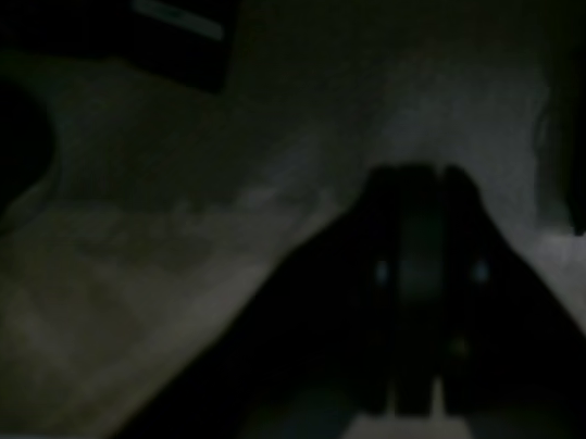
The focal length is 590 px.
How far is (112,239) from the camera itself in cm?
87.7

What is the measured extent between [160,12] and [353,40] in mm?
195

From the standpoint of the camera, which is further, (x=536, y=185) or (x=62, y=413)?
(x=62, y=413)

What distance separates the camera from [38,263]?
941 millimetres

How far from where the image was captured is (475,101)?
62.5 centimetres

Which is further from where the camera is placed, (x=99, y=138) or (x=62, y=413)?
(x=62, y=413)

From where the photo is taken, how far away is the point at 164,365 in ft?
3.34

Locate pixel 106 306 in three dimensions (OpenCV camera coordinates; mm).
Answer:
(-276, 134, 964)

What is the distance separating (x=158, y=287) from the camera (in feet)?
2.99

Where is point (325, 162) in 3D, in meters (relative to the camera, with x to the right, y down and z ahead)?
(0.042, -0.069, 0.718)

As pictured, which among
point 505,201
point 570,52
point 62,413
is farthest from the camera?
point 62,413

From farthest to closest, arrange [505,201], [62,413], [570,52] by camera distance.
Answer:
[62,413] → [505,201] → [570,52]

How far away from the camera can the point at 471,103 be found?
62.8cm

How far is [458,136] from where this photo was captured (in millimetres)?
654

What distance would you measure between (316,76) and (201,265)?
1.113 feet

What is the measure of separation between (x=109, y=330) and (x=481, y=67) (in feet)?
2.31

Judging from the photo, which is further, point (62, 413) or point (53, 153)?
point (62, 413)

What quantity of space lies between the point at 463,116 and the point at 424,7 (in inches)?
4.96

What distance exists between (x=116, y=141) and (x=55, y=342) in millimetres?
430

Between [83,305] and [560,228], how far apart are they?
713 millimetres

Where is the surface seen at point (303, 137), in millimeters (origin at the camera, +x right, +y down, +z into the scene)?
(16, -96, 706)

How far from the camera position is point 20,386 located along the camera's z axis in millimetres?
1142

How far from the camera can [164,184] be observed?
0.80 m
